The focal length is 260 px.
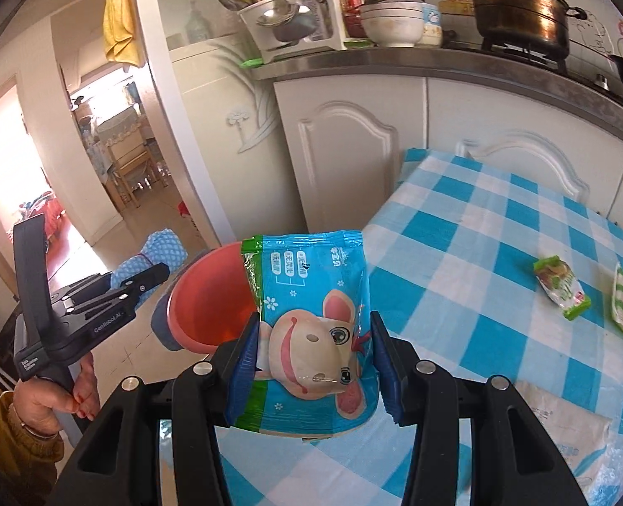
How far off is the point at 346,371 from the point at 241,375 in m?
0.044

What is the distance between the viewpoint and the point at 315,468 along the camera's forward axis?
13.2 centimetres

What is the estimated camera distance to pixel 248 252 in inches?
4.81

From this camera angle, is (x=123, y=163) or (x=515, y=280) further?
(x=123, y=163)

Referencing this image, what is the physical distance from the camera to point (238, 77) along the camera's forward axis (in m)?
0.577

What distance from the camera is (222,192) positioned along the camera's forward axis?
70.4 centimetres

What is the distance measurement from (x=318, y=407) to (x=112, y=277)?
8.61 inches

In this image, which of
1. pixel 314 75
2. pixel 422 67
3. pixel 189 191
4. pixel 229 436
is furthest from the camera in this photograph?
pixel 189 191

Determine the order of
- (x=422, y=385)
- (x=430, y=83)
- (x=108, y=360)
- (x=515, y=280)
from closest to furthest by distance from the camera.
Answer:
(x=422, y=385) → (x=515, y=280) → (x=430, y=83) → (x=108, y=360)

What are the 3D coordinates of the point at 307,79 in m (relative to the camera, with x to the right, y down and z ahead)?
(-0.011, -0.406, 0.505)

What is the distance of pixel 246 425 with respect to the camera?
8.7 cm

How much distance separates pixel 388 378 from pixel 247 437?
0.144 m

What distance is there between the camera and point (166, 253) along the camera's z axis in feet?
0.744

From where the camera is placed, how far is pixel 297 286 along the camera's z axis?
0.116m

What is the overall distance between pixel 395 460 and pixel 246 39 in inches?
34.29

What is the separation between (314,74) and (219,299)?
0.533 metres

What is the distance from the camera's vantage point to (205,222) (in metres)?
0.720

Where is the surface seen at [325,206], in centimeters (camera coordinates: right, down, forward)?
(4.2, -14.2, 77.5)

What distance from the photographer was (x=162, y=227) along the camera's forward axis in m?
1.660

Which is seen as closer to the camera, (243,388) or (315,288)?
(243,388)

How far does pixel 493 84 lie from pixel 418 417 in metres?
0.464

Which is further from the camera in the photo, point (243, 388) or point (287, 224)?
point (287, 224)

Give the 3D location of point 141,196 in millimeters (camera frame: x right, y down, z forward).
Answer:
(-1800, -599, 2248)
